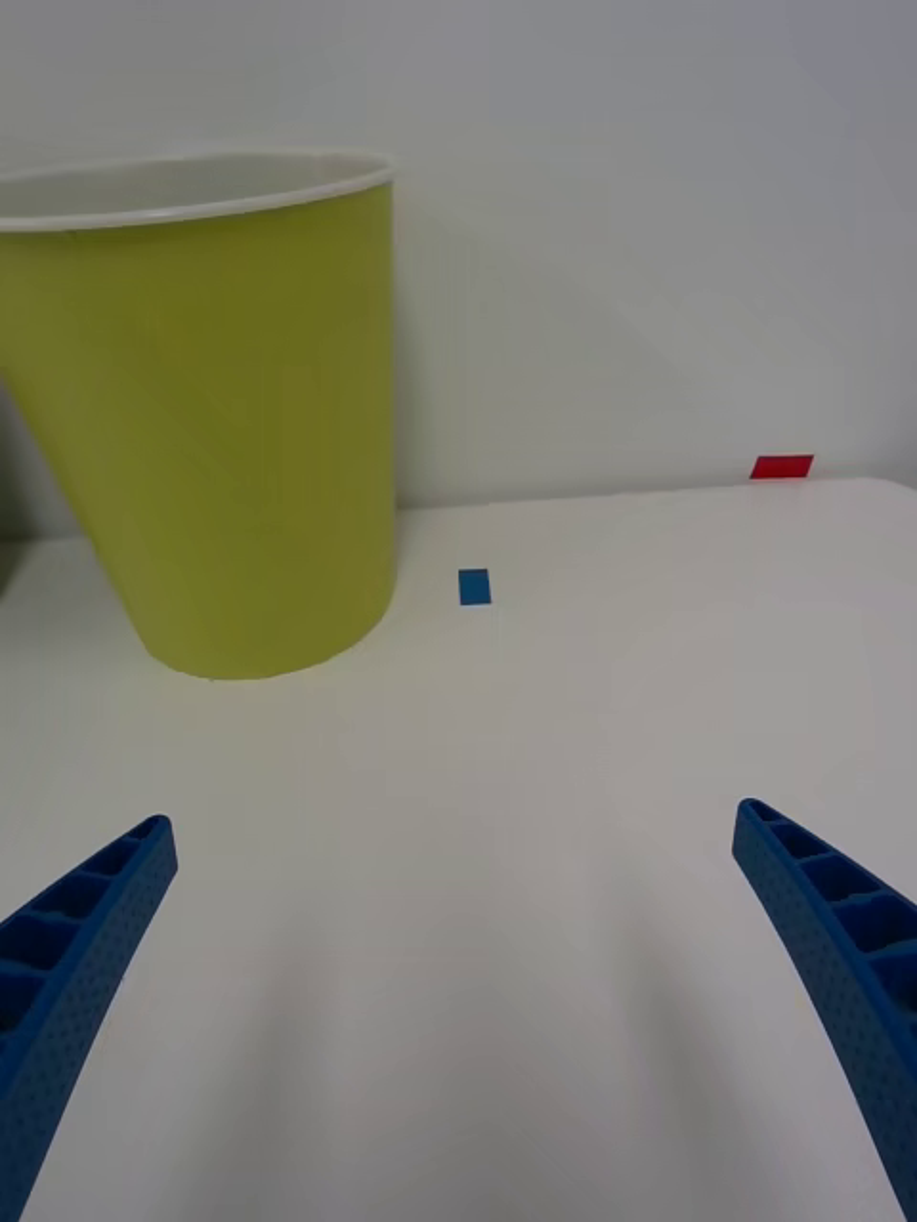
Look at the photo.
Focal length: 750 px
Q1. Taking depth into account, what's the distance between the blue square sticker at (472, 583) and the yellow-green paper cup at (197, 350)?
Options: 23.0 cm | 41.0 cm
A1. 23.0 cm

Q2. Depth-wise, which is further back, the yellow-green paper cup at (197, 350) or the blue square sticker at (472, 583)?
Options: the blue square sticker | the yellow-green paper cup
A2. the blue square sticker

